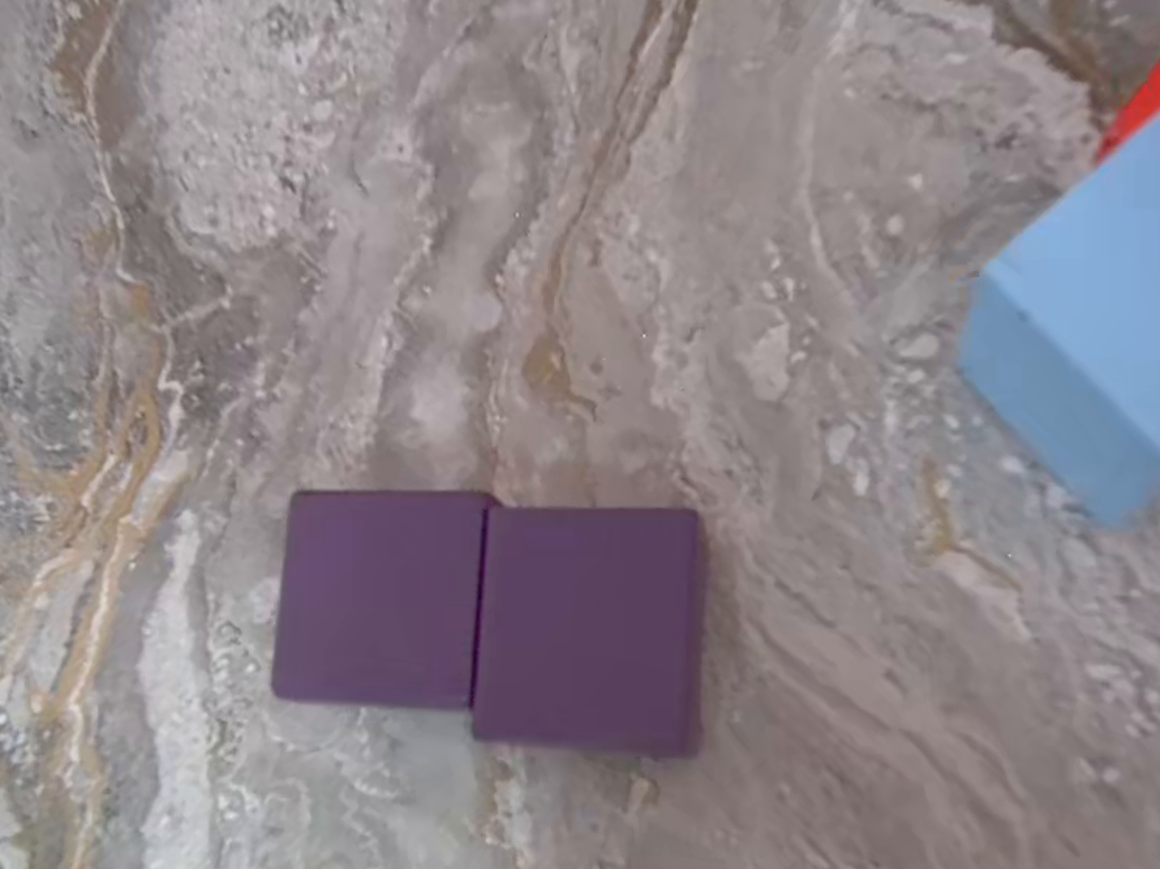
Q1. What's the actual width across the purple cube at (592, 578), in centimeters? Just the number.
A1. 3.0

